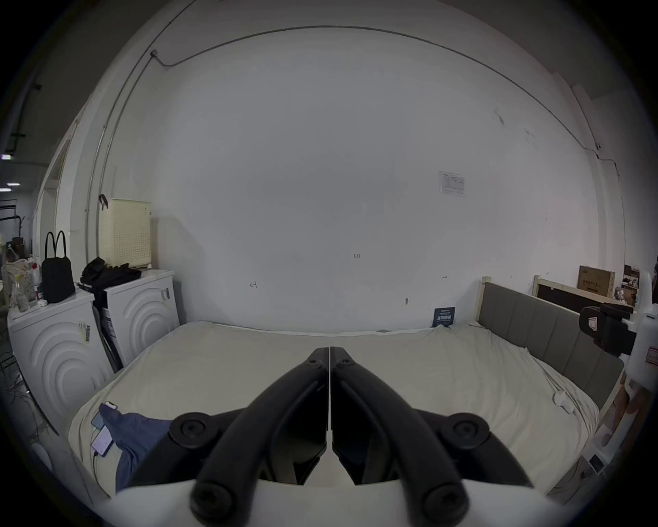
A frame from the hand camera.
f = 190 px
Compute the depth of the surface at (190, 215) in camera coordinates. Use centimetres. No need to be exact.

~113 cm

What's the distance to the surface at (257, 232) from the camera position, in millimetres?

~1138 mm

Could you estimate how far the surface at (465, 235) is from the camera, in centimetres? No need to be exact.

~113 cm

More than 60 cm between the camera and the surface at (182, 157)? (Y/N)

Y

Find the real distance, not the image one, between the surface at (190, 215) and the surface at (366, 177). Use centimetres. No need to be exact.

~122 cm

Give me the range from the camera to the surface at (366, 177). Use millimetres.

~1093 mm

